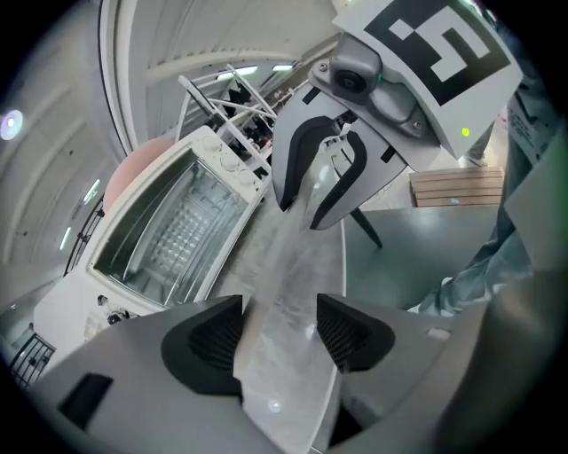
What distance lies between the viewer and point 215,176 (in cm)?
30.8

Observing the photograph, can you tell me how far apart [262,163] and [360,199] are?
44.87 inches

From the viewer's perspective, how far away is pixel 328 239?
6.93 inches

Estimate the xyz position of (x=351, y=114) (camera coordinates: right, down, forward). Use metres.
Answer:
(0.059, -0.100, 0.089)

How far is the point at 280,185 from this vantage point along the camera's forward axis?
0.132 metres

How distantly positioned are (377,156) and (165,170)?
0.348 m

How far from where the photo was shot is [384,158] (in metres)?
0.090

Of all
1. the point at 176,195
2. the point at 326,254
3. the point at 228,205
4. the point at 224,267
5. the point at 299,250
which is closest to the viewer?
the point at 326,254

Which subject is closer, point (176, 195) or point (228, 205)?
point (176, 195)

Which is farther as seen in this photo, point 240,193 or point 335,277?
point 240,193

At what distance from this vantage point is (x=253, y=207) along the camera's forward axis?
0.355m

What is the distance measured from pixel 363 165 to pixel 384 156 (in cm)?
2.0

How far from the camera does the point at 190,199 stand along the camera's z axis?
433 mm

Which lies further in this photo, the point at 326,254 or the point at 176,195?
the point at 176,195

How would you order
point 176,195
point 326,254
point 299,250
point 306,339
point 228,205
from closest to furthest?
point 306,339 → point 326,254 → point 299,250 → point 176,195 → point 228,205

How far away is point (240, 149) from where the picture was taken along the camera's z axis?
1.802 metres

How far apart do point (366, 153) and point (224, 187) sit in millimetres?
331

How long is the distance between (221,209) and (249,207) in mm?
164

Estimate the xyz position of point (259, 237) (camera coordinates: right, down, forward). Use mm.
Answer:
(-54, 20, 304)

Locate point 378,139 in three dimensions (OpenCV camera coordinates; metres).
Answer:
(0.079, -0.074, 0.085)

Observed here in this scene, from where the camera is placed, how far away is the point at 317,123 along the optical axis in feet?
0.324

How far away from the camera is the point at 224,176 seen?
304mm

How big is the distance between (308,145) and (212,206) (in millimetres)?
429
